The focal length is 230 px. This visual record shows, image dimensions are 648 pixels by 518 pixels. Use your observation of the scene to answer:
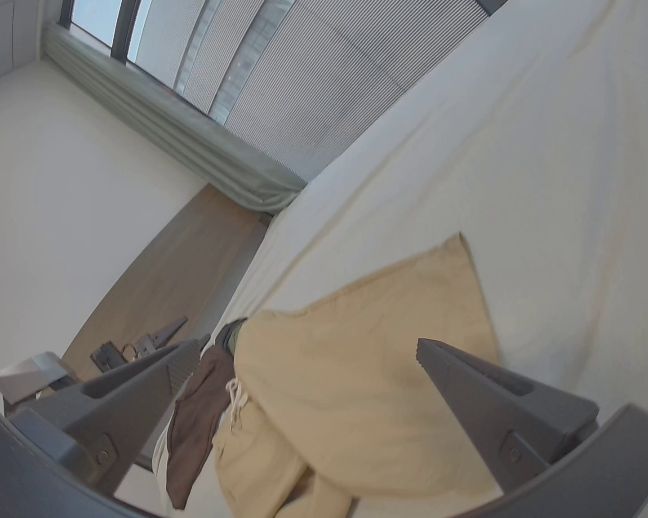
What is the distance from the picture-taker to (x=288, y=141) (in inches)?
45.17

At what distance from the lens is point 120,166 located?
38.32 inches

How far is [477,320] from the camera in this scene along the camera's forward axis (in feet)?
0.577

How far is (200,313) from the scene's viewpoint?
969mm

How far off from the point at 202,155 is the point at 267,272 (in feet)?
2.733

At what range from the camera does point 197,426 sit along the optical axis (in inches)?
16.66

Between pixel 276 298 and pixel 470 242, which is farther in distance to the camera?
pixel 276 298

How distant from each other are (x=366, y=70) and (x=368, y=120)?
235 millimetres

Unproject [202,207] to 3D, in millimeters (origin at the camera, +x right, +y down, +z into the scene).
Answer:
(-674, -275, 1170)

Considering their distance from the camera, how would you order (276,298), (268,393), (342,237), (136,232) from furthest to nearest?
(136,232) → (276,298) → (342,237) → (268,393)

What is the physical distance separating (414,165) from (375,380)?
1.207 ft

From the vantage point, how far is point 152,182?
3.494 feet

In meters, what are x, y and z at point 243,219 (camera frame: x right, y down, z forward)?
(-0.470, -0.224, 1.292)

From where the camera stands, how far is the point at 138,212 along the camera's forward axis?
0.963 metres

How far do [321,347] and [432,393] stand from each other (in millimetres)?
153

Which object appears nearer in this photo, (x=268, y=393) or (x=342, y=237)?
(x=268, y=393)

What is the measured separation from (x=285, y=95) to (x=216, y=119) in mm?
459

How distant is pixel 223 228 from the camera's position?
1.195m

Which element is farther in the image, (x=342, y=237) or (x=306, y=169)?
(x=306, y=169)

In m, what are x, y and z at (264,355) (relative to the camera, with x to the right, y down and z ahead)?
(-0.088, 0.147, 0.337)

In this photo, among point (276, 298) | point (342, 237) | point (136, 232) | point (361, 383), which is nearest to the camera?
point (361, 383)

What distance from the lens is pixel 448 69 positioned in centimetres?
51.3

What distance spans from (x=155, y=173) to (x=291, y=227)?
3.124ft
